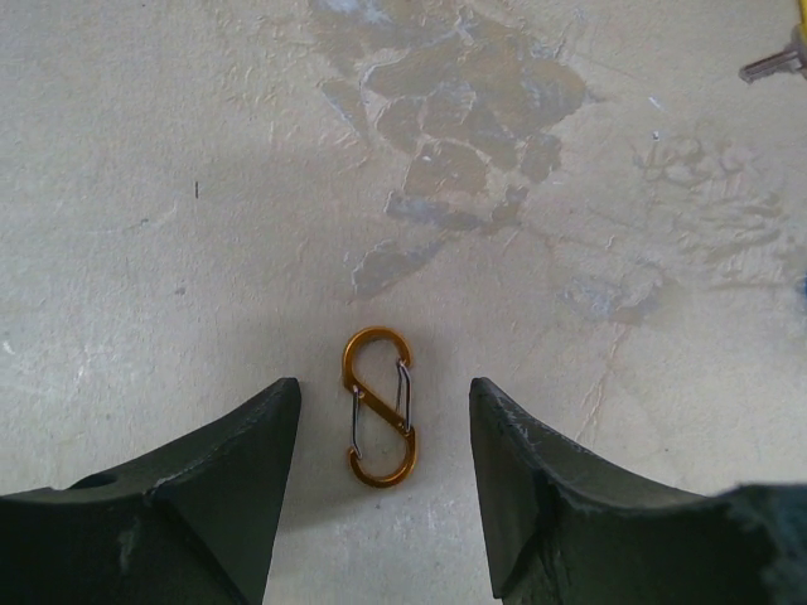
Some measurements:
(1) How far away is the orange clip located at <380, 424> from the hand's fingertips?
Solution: My estimate: 18 millimeters.
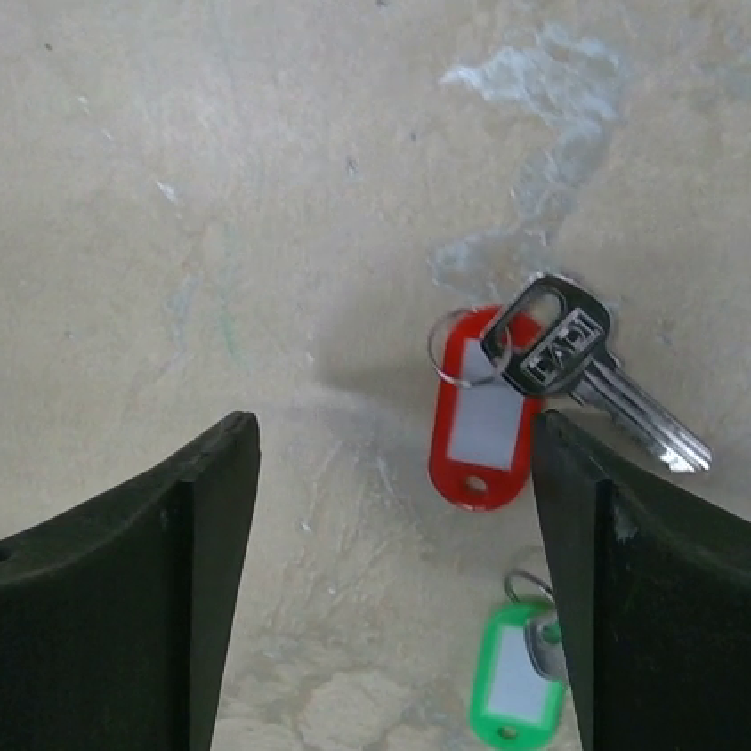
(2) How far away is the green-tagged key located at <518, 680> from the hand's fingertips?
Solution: My estimate: 78 millimeters.
